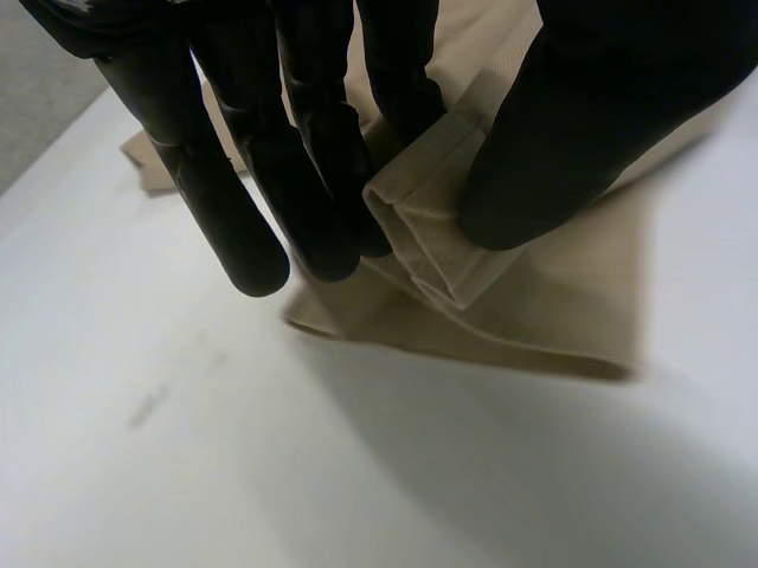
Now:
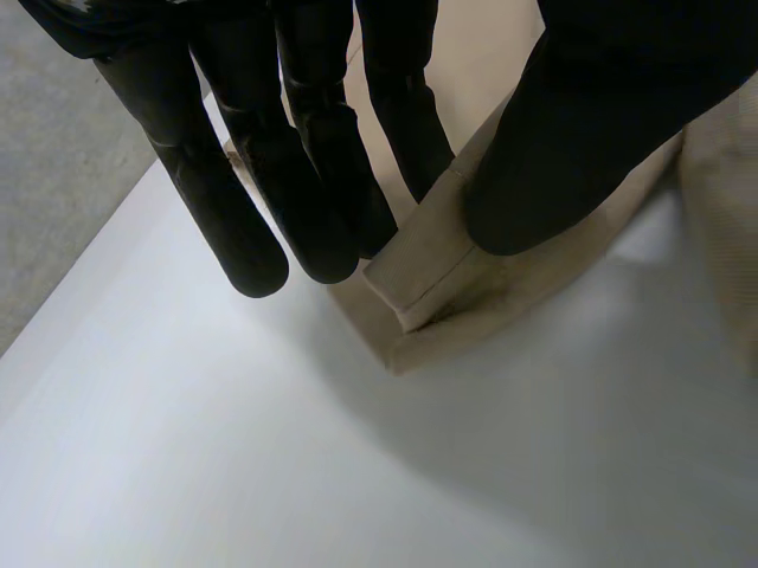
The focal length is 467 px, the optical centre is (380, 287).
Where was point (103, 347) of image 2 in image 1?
[66, 206]
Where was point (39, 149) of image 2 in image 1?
[25, 54]
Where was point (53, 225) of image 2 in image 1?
[33, 116]
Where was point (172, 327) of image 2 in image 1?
[109, 197]
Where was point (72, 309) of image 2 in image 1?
[45, 181]
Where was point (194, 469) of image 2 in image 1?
[108, 261]
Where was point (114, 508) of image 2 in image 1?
[65, 281]
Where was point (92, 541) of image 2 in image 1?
[53, 295]
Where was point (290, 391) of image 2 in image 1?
[157, 228]
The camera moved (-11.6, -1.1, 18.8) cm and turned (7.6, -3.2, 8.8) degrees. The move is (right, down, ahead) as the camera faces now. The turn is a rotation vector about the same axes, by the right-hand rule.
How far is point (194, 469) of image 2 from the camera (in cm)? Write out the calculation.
Same point in image 1: (108, 261)
Lens distortion: small
Without the rotation = (108, 261) rotated by (-7.6, 3.2, -8.8) degrees = (144, 362)
Disparity in y = 362 - 469 = -107 px
Pixels from centre = 362 - 287 = 75 px
Depth = (focal length · move down - pixels from centre · move ahead) / disparity = (467 · (-1.1) - 75 · 18.8) / (-107) = (-513.7 - 1410) / (-107) = -1923.7 / (-107) = 18.0 cm
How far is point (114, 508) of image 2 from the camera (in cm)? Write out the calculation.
Same point in image 1: (65, 281)
Lens distortion: small
Without the rotation = (65, 281) rotated by (-7.6, 3.2, -8.8) degrees = (105, 388)
Disparity in y = 388 - 508 = -120 px
Pixels from centre = 388 - 287 = 101 px
Depth = (focal length · move down - pixels from centre · move ahead) / disparity = (467 · (-1.1) - 101 · 18.8) / (-120) = (-513.7 - 1898.8) / (-120) = -2412.5 / (-120) = 20.1 cm
